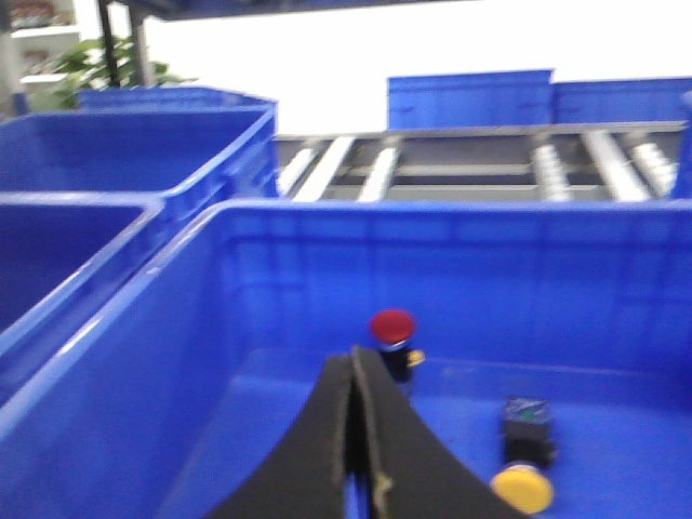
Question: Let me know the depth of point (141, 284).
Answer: roughly 35.0 cm

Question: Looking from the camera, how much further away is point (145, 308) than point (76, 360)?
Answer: roughly 6.1 cm

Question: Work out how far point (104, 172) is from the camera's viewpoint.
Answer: roughly 83.9 cm

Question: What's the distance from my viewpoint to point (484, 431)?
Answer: roughly 41.7 cm

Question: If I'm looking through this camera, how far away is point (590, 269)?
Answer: roughly 41.4 cm

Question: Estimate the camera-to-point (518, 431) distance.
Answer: roughly 38.1 cm

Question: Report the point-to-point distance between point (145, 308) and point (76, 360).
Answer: roughly 6.6 cm

